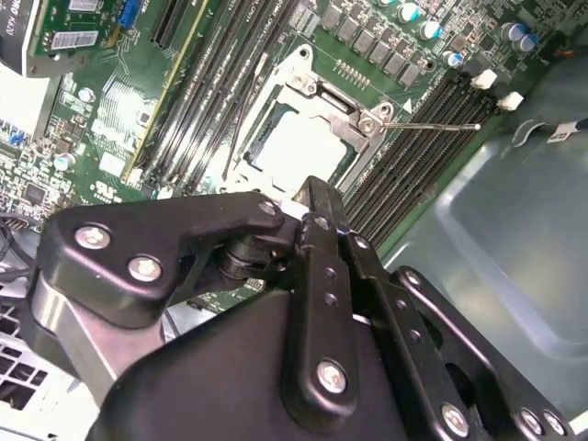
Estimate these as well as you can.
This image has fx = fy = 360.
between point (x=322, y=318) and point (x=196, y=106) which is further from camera point (x=196, y=106)
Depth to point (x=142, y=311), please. ~6.7 cm
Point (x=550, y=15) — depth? ~19.0 cm
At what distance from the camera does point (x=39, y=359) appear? ~24.7 cm
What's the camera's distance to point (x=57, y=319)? ~7.0 cm
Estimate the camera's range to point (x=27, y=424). ~22.0 cm
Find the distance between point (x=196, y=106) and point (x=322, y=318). ~16.8 cm
